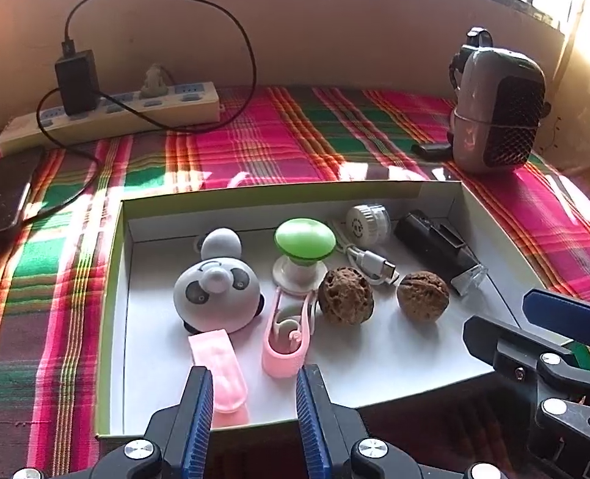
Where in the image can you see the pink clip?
[219,369]

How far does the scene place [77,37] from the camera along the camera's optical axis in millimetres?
373

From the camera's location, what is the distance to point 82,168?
0.308 metres

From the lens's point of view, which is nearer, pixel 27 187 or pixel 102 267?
pixel 102 267

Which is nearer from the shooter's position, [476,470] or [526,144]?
[476,470]

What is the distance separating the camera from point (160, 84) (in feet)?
1.270

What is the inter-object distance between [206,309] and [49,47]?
43.4cm

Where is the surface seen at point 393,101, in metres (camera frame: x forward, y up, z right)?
(0.502, 0.199, 0.143)

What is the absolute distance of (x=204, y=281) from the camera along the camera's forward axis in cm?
18.2

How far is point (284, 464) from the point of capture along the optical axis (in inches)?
5.53

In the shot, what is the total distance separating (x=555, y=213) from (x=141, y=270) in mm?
396

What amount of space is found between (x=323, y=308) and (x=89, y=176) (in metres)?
0.241

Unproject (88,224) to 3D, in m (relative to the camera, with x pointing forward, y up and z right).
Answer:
(0.245, 0.014, -0.149)

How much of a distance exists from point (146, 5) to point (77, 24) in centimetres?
9.1

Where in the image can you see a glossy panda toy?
(218,293)

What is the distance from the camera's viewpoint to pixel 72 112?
1.136 feet

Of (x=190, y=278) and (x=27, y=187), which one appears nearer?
(x=190, y=278)

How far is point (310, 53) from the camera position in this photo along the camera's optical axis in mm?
483

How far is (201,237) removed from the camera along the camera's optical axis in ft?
0.748
